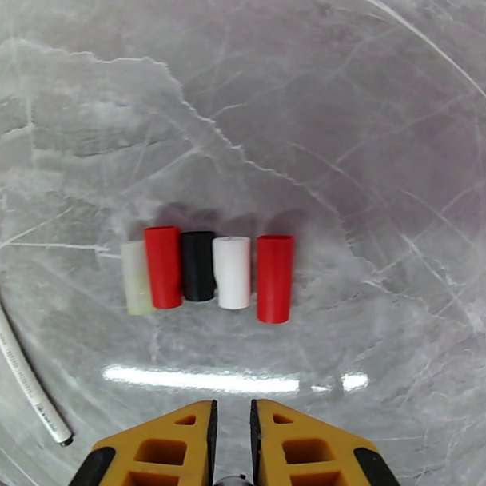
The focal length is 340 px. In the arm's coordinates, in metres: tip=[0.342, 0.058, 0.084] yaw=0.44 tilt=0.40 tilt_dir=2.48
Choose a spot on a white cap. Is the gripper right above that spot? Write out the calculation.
White cap: pixel (232, 272)
Spot straight below the gripper: (265, 324)
Gap right in the image ≈ -0.014 m
Gap up in the image ≈ 0.030 m
Image right, in the arm's axes = (cos(yaw), sin(yaw)) = (cos(0.44), sin(0.44)) = (0.905, 0.426)
Image up, in the arm's axes = (-sin(yaw), cos(yaw)) = (-0.426, 0.905)
Move = gap right * image right + gap up * image up = -0.014 * (0.905, 0.426) + 0.030 * (-0.426, 0.905) = (-0.025, 0.021) m
Target = tip + move = (0.342, 0.058) + (-0.025, 0.021) = (0.317, 0.079) m
Distance to move = sqrt((-0.025)^2 + 0.021^2) = 0.033 m
Lined up (within 0.02 m)? 0.033 >= 0.02, so no
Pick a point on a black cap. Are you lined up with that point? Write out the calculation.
Black cap: pixel (198, 266)
Spot straight below the gripper: (265, 324)
Gap right in the image ≈ -0.029 m
Gap up in the image ≈ 0.032 m
Image right, in the arm's axes = (cos(yaw), sin(yaw)) = (cos(0.44), sin(0.44)) = (0.905, 0.426)
Image up, in the arm's axes = (-sin(yaw), cos(yaw)) = (-0.426, 0.905)
Move = gap right * image right + gap up * image up = -0.029 * (0.905, 0.426) + 0.032 * (-0.426, 0.905) = (-0.040, 0.017) m
Target = tip + move = (0.342, 0.058) + (-0.040, 0.017) = (0.302, 0.075) m
Distance to move = sqrt((-0.040)^2 + 0.017^2) = 0.043 m
Lined up (within 0.02 m)? 0.043 >= 0.02, so no
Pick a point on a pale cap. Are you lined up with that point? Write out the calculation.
Pale cap: pixel (137, 278)
Spot straight below the gripper: (265, 324)
Gap right in the image ≈ -0.062 m
Gap up in the image ≈ 0.024 m
Image right, in the arm's axes = (cos(yaw), sin(yaw)) = (cos(0.44), sin(0.44)) = (0.905, 0.426)
Image up, in the arm's axes = (-sin(yaw), cos(yaw)) = (-0.426, 0.905)
Move = gap right * image right + gap up * image up = -0.062 * (0.905, 0.426) + 0.024 * (-0.426, 0.905) = (-0.066, -0.005) m
Target = tip + move = (0.342, 0.058) + (-0.066, -0.005) = (0.276, 0.053) m
Distance to move = sqrt((-0.066)^2 + (-0.005)^2) = 0.066 m
Lined up (within 0.02 m)? 0.066 >= 0.02, so no
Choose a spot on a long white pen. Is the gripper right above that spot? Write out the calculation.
Long white pen: pixel (15, 364)
Spot straight below the gripper: (265, 324)
Gap right in the image ≈ -0.171 m
Gap up in the image ≈ -0.047 m
Image right, in the arm's axes = (cos(yaw), sin(yaw)) = (cos(0.44), sin(0.44)) = (0.905, 0.426)
Image up, in the arm's axes = (-sin(yaw), cos(yaw)) = (-0.426, 0.905)
Move = gap right * image right + gap up * image up = -0.171 * (0.905, 0.426) + (-0.047) * (-0.426, 0.905) = (-0.135, -0.115) m
Target = tip + move = (0.342, 0.058) + (-0.135, -0.115) = (0.207, -0.057) m
Distance to move = sqrt((-0.135)^2 + (-0.115)^2) = 0.177 m
Lined up (within 0.02 m)? 0.177 >= 0.02, so no
